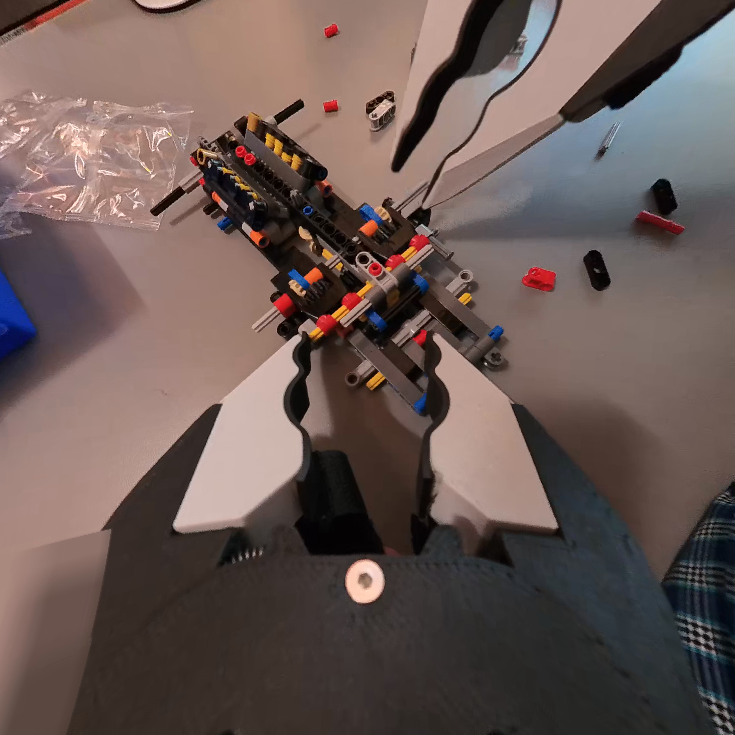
Need depth of the surface at <2, 440> from the camera. Give it in cm. 16.0 centimeters
How far are the surface at <165, 226> and the surface at <147, 71> from each other, in cm? 15.7 centimeters
Estimate how far from the lens the surface at <165, 226> is. Give it in cm. 19.7 centimeters
Estimate the true distance between the surface at <2, 440> and the surface at <484, 552>. Give it in cm. 23.4 centimeters
nearer the camera? the surface at <340, 307> or the surface at <484, 552> the surface at <484, 552>
What's the camera depth reading for the surface at <147, 71>, in cm? 24.3 centimeters
Need depth of the surface at <722, 227> from the camera. Give it in cm. 17.7 centimeters
